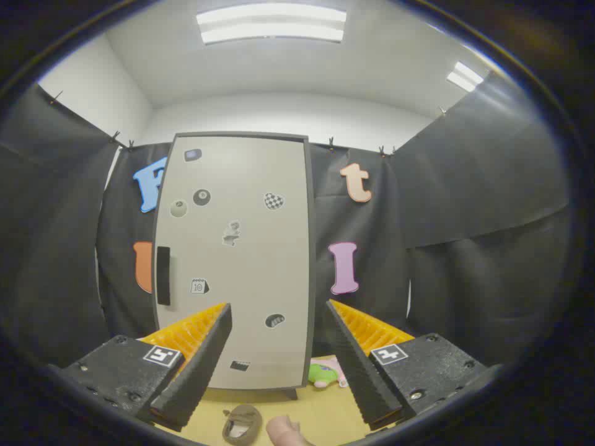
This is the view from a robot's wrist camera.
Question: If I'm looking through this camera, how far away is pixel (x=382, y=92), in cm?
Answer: 147.8 cm

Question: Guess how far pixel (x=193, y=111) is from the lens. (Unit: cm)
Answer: 150.3 cm

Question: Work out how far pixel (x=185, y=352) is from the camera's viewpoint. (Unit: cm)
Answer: 6.8 cm

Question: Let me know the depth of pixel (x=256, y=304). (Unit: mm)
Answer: 400 mm

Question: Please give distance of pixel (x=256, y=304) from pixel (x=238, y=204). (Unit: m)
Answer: 0.264 m

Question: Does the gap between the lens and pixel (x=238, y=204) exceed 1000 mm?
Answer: No

